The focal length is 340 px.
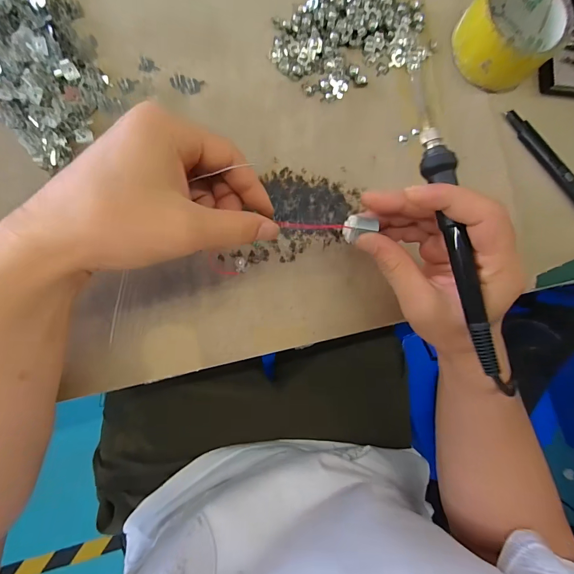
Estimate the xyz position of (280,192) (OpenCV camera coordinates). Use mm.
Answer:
(-6, -82, 295)

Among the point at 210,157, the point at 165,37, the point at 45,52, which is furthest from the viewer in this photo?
the point at 165,37

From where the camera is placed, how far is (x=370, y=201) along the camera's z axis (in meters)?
0.238

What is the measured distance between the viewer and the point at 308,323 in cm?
29.6

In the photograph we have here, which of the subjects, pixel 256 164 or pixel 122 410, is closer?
pixel 256 164

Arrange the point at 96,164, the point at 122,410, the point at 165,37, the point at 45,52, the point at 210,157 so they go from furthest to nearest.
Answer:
the point at 122,410 → the point at 165,37 → the point at 45,52 → the point at 210,157 → the point at 96,164

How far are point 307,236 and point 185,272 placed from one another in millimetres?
107

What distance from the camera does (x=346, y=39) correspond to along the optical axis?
0.993 feet

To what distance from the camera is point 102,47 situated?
10.92 inches

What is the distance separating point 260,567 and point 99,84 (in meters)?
0.393

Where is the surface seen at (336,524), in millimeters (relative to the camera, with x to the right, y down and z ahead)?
(40, 192, 285)

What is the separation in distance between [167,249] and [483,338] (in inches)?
7.49

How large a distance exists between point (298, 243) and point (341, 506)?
0.232 m

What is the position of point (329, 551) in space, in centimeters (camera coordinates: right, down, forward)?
(3.1, 19.7, 26.3)

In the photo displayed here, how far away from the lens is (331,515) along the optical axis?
0.297m

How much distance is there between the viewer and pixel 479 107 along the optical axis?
1.059 feet

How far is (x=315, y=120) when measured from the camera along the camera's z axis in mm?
303

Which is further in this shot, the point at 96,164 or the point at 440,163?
the point at 440,163

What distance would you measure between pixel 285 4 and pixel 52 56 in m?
0.199

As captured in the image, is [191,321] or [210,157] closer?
[210,157]

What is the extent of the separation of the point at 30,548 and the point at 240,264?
1.209 meters

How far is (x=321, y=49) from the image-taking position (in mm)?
298

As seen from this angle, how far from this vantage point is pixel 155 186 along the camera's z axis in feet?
0.556
